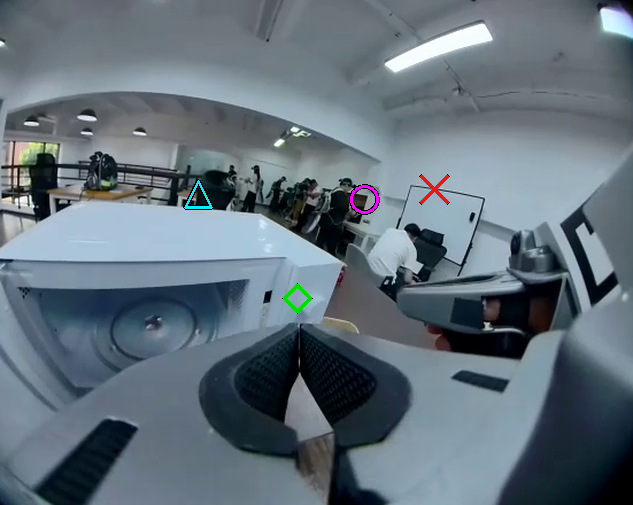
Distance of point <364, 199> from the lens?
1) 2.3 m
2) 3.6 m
2)
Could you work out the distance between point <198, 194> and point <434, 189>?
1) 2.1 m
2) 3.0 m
2)
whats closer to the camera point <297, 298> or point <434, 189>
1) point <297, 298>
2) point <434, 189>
1)
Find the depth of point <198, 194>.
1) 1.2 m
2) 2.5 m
1)
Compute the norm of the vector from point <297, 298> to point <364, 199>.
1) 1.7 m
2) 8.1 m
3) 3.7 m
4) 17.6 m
3)
